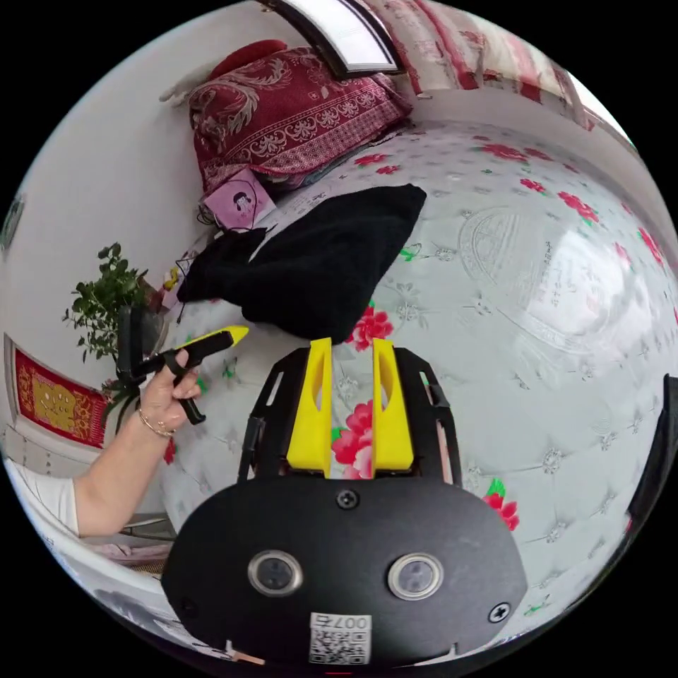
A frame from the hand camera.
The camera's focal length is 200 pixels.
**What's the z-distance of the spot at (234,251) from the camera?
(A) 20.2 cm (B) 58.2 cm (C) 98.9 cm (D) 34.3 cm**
B

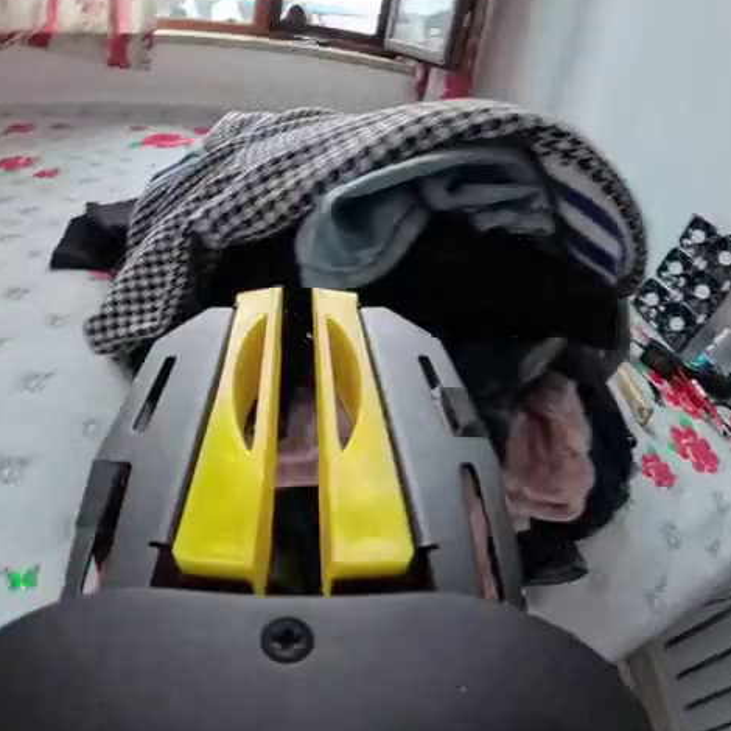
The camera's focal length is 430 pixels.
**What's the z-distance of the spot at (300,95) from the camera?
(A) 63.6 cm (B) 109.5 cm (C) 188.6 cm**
C

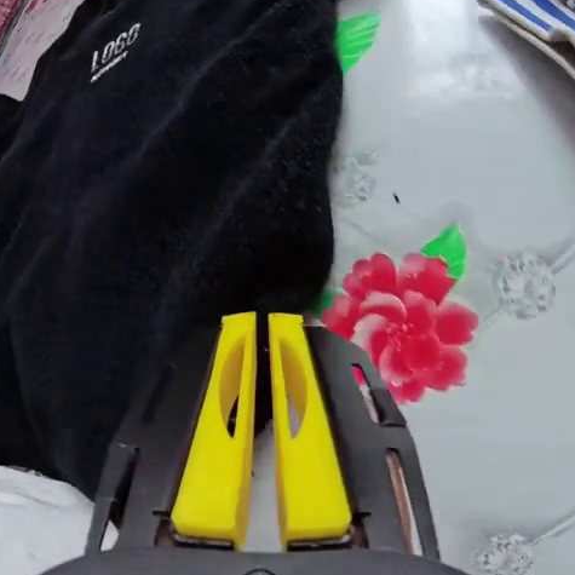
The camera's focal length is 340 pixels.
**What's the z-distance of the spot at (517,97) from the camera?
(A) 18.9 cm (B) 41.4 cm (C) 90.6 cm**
A

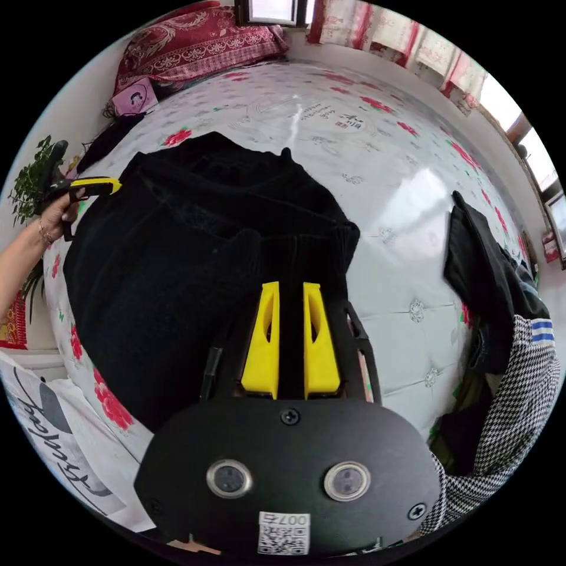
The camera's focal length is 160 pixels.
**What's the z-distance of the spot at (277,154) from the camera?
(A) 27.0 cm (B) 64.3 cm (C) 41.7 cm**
A

